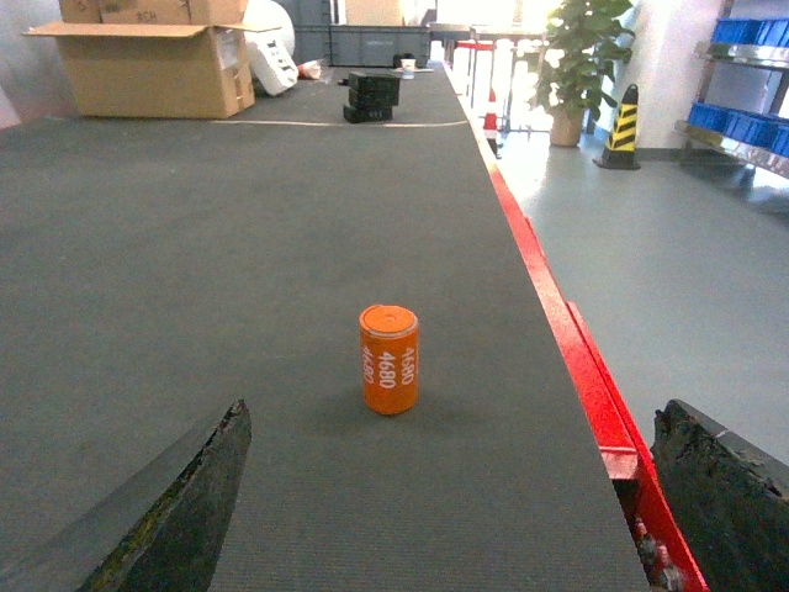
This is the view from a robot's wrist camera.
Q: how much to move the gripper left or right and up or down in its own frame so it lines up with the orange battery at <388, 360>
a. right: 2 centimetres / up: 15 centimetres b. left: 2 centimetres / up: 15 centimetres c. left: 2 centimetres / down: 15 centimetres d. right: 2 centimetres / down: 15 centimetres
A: c. left: 2 centimetres / down: 15 centimetres
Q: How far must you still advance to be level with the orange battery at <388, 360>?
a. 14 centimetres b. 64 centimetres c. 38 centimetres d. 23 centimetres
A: d. 23 centimetres
